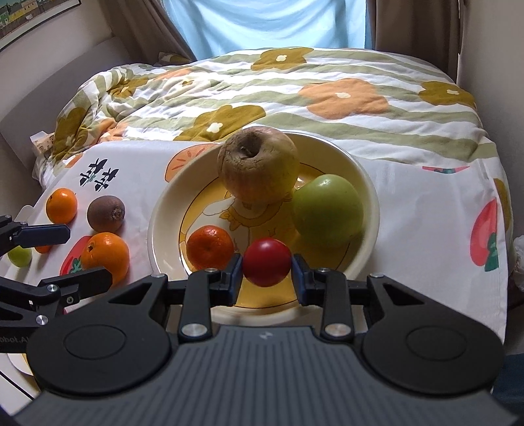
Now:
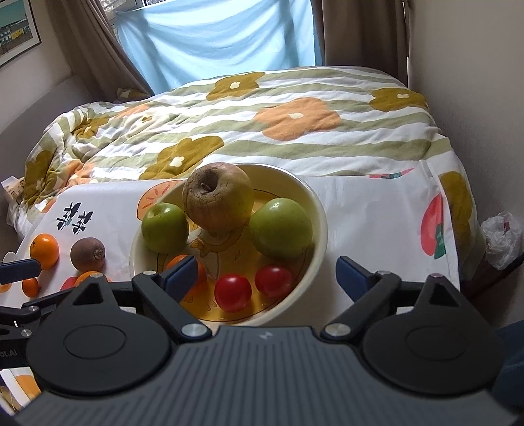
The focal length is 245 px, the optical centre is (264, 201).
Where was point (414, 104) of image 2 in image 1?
[464, 102]
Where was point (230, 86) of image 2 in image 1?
[276, 58]
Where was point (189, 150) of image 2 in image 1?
[228, 118]
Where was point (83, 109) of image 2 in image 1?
[122, 69]
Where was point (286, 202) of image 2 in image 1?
[337, 179]
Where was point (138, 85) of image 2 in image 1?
[181, 50]
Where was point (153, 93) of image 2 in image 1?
[195, 59]
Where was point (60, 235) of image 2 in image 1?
[81, 191]
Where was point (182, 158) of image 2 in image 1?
[220, 124]
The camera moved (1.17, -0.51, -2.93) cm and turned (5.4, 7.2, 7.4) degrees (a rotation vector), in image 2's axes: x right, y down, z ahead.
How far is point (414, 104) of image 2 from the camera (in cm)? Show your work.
Match in image 1: (464, 102)
Lens distortion: too large to triangulate
Estimated depth ≈ 69.1 cm
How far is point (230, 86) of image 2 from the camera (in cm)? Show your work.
Match in image 1: (276, 58)
Lens distortion: too large to triangulate
Estimated depth ≈ 108.1 cm
